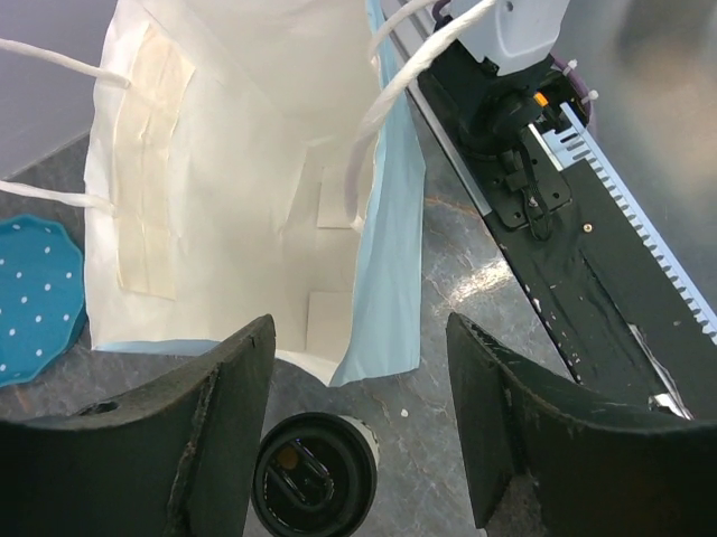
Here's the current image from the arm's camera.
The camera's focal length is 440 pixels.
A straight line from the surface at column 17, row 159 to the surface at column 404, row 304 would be 55.4 centimetres long.
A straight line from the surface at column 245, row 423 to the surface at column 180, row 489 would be 3.7 centimetres long.
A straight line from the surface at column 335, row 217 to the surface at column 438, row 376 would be 18.7 centimetres long.
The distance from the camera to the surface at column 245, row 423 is 11.1 centimetres.
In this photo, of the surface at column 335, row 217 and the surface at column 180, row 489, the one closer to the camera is the surface at column 180, row 489.
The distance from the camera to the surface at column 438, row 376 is 40.9 centimetres.
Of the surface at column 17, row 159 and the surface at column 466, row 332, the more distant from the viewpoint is the surface at column 17, row 159.
